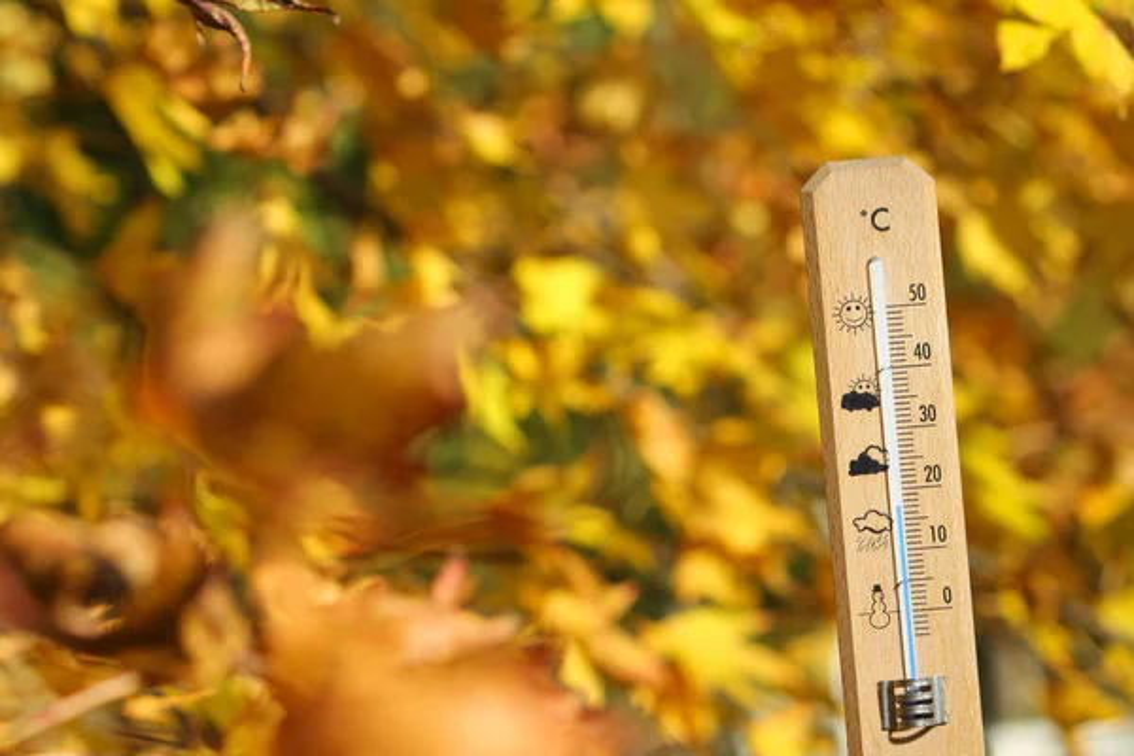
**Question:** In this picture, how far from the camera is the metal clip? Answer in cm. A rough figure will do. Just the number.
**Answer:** 55

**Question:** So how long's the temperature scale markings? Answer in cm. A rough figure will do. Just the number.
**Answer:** 11

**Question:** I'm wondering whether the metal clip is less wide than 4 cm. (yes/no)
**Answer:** yes

